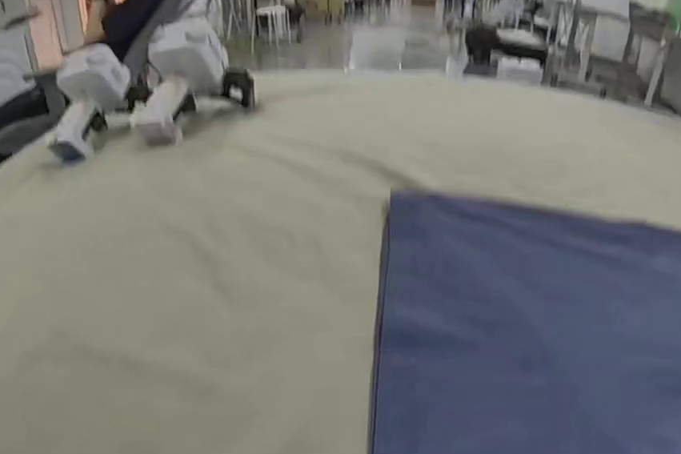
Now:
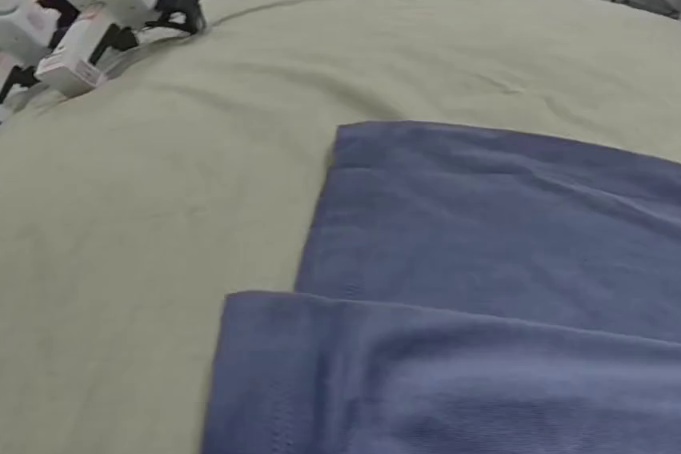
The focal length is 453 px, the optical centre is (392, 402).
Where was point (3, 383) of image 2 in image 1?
[189, 321]
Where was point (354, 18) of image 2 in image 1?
[380, 111]
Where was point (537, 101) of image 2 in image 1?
[518, 184]
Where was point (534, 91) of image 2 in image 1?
[515, 178]
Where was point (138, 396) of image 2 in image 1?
[307, 327]
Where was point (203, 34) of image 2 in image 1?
[258, 110]
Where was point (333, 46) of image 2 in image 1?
[372, 136]
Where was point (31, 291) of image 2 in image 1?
[194, 273]
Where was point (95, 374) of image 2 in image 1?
[272, 316]
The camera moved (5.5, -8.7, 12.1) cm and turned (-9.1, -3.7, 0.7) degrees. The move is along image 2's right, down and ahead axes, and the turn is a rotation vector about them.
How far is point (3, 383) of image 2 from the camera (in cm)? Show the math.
Same point in image 1: (189, 321)
Lens distortion: too large to triangulate
Estimated depth ≈ 15.2 cm
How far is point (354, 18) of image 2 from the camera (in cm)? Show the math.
Same point in image 1: (380, 111)
Lens distortion: too large to triangulate
Estimated depth ≈ 38.7 cm
